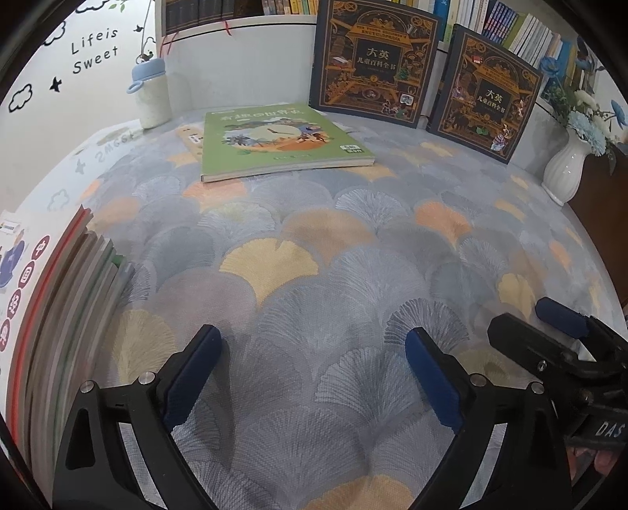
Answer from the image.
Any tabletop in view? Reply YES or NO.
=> YES
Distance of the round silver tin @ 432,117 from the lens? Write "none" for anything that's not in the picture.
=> none
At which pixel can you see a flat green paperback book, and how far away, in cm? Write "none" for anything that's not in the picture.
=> 275,141, 23.1 cm
